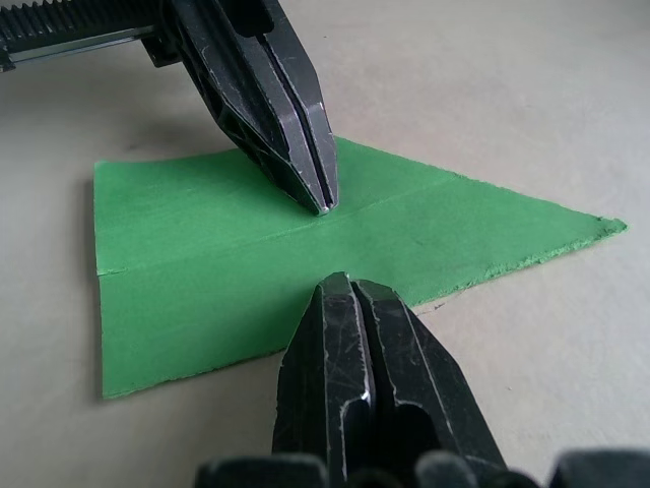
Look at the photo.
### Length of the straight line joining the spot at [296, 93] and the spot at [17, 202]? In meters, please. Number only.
0.094

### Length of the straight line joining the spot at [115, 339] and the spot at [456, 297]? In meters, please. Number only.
0.087

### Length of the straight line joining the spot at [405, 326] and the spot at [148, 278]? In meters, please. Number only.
0.073

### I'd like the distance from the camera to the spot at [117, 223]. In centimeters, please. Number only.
11.7

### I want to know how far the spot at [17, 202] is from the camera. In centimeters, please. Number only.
12.3

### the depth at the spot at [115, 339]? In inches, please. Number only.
3.8

